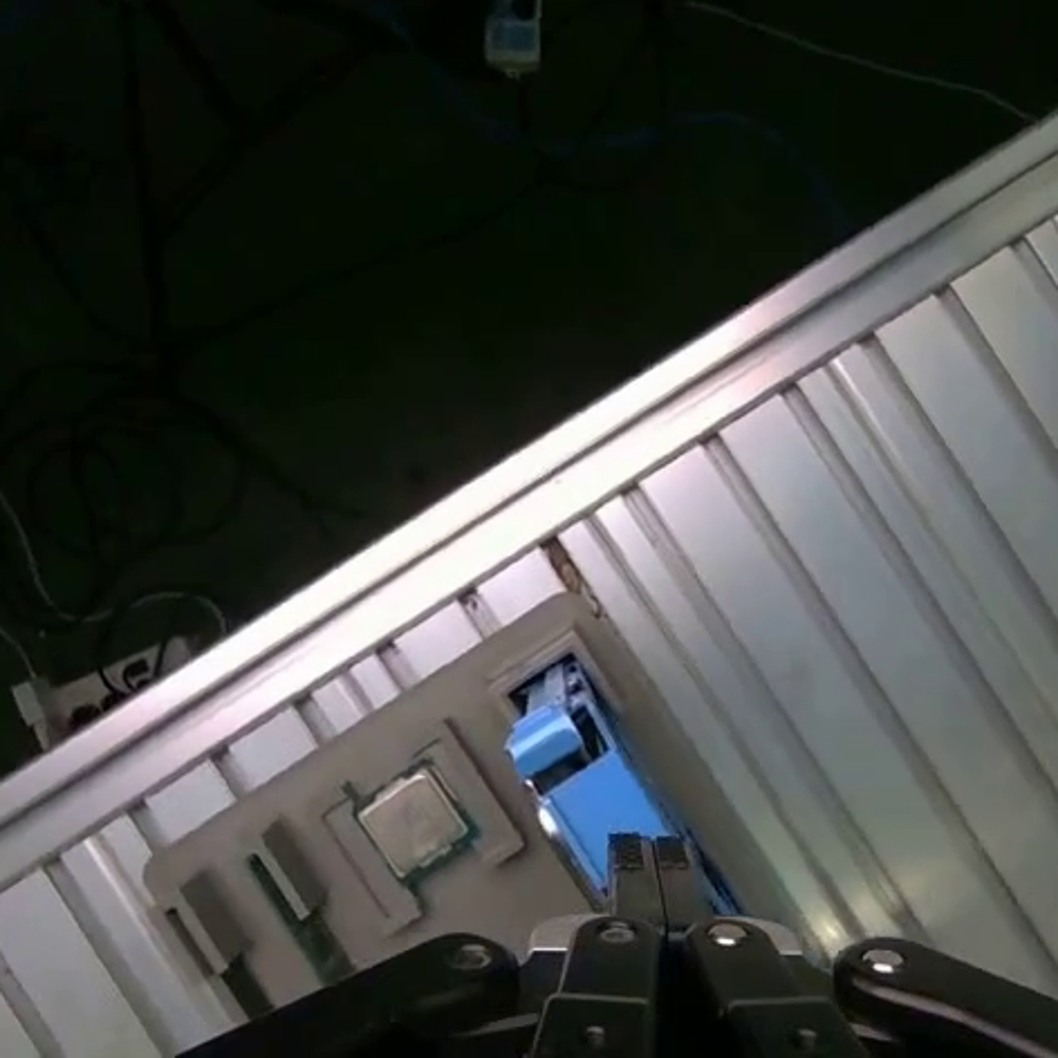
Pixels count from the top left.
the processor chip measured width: 34 millimeters
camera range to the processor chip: 341 millimeters
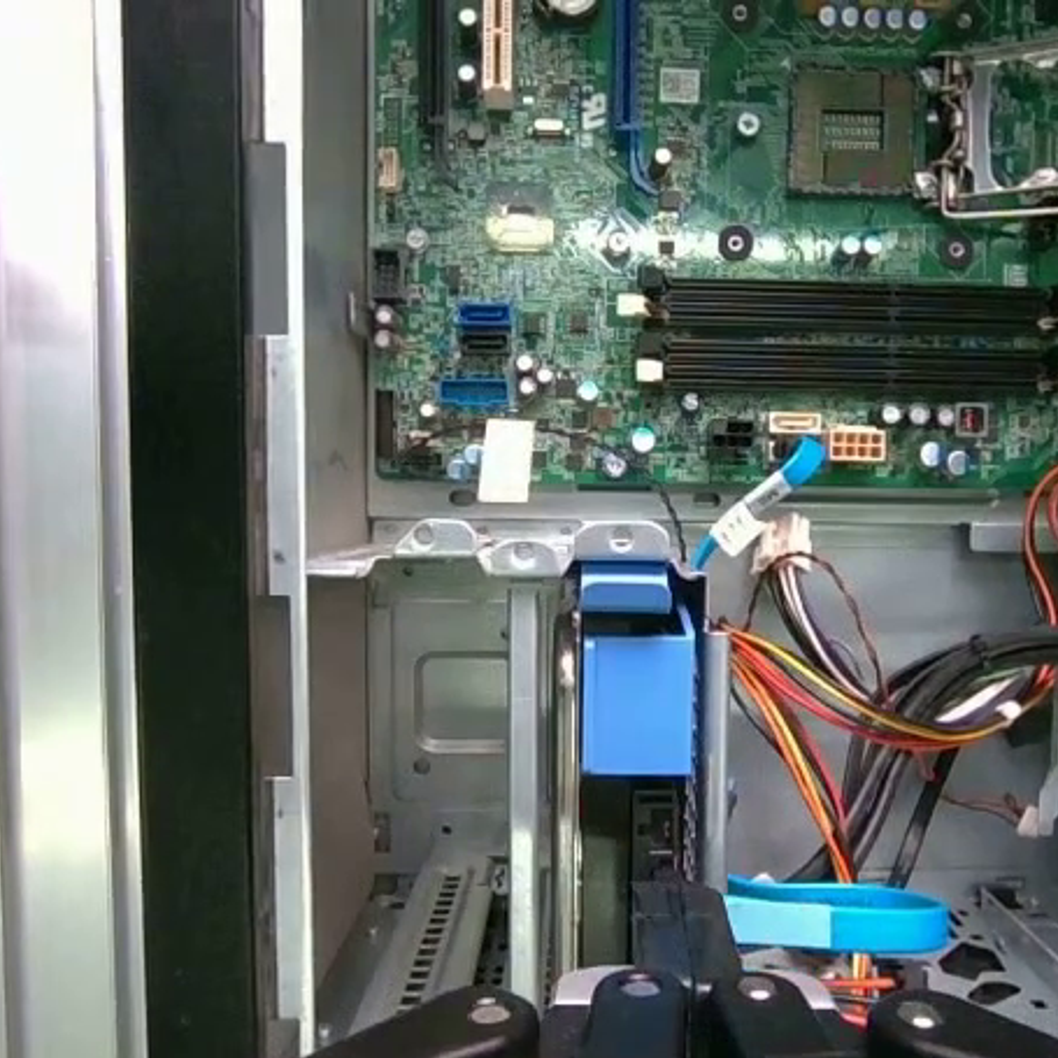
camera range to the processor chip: 303 millimeters
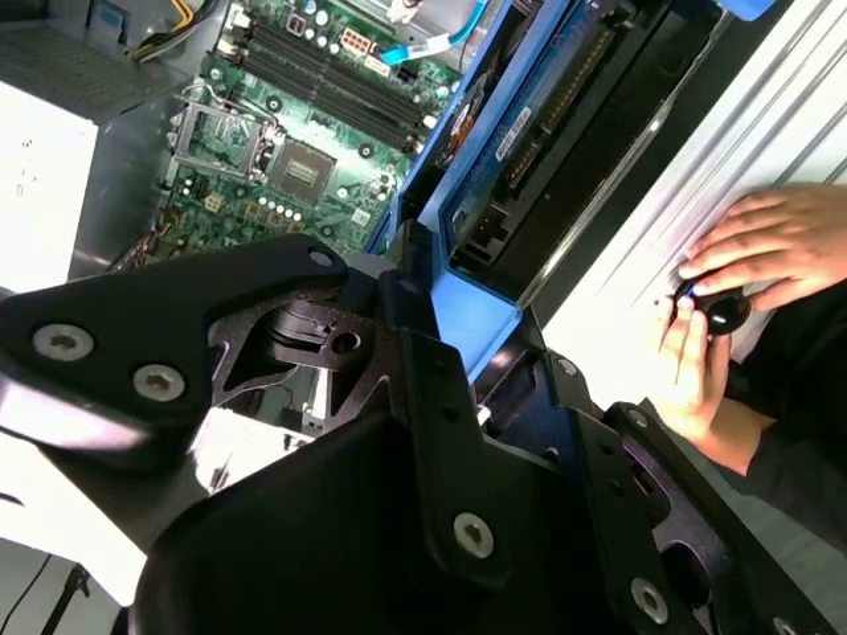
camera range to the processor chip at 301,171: 407 millimeters
